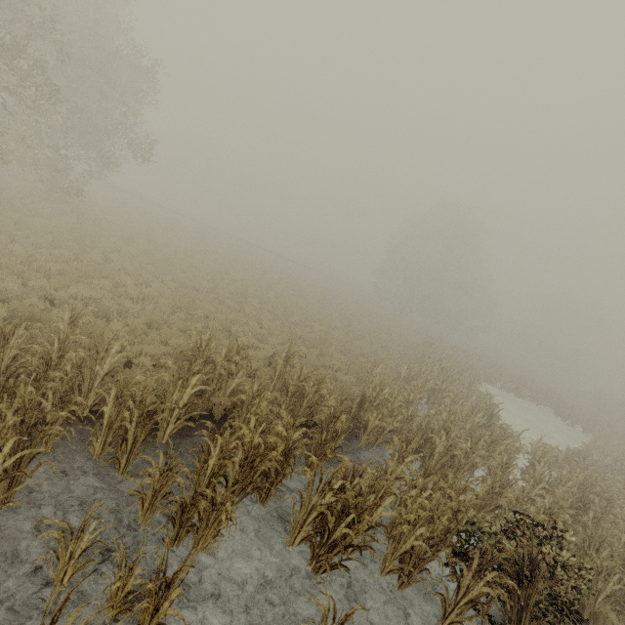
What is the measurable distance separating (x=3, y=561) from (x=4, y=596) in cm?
42

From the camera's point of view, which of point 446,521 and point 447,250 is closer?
point 446,521

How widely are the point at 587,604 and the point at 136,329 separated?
1285 centimetres

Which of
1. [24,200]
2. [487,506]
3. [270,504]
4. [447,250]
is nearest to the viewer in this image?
[270,504]

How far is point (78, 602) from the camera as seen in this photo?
3770 millimetres

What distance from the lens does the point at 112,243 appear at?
16.3 metres

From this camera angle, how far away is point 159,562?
134 inches

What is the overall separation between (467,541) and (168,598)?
18.5 ft

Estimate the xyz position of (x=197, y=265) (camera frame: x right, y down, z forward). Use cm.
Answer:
(-763, -315, 2078)

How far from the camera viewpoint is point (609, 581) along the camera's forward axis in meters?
7.16

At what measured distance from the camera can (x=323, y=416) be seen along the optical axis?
7941 mm

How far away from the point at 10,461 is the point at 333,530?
4.53 m

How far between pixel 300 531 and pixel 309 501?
1.99ft

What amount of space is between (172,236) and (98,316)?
18853 mm

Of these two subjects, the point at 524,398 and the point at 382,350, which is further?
the point at 524,398

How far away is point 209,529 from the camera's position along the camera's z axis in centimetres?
471

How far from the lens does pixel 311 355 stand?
1335 centimetres

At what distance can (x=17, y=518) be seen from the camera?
4250 mm

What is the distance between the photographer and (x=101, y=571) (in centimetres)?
412

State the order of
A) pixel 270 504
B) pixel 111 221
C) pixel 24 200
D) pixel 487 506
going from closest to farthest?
pixel 270 504, pixel 487 506, pixel 24 200, pixel 111 221

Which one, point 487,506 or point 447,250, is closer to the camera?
point 487,506

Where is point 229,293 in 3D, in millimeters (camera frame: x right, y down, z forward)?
(-4840, -1117, 18328)

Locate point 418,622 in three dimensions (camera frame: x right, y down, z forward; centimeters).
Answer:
(181, 529, 533)
